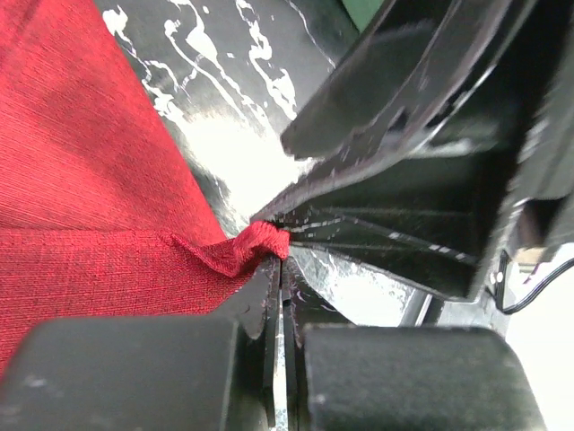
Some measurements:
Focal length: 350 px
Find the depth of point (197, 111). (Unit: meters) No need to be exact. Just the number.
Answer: 0.20
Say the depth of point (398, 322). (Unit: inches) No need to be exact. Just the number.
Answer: 11
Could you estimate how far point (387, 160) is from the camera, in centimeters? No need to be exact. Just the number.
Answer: 8
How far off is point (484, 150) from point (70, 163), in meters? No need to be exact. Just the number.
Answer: 0.16
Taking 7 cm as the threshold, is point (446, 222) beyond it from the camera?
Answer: Yes
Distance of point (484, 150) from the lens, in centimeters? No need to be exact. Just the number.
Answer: 7
